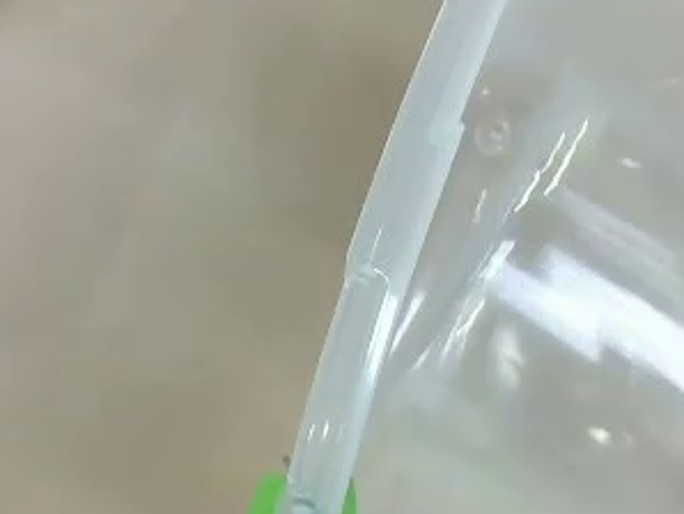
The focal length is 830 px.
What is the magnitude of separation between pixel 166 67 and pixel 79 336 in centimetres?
11.9

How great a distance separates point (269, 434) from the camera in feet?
1.154

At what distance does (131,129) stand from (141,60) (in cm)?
3.0

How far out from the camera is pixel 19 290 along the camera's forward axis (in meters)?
0.331

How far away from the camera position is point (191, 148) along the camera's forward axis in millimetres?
343

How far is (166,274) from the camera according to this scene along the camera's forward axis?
1.123 feet

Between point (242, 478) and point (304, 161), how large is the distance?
0.456 ft

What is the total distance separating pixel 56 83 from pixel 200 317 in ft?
0.385

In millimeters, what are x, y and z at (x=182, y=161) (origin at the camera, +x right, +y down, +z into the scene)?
(-66, -40, 342)

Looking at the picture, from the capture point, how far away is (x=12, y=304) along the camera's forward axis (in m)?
0.331

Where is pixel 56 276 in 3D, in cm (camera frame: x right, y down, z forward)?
(-11.9, 0.7, 33.4)

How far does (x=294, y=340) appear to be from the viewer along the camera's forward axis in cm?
35.2

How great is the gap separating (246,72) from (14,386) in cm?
16.7

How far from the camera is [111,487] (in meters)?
0.340

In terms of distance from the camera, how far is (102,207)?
0.337 m

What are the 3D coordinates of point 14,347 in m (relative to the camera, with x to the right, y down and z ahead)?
(-0.138, 0.037, 0.332)

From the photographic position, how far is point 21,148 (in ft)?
1.083
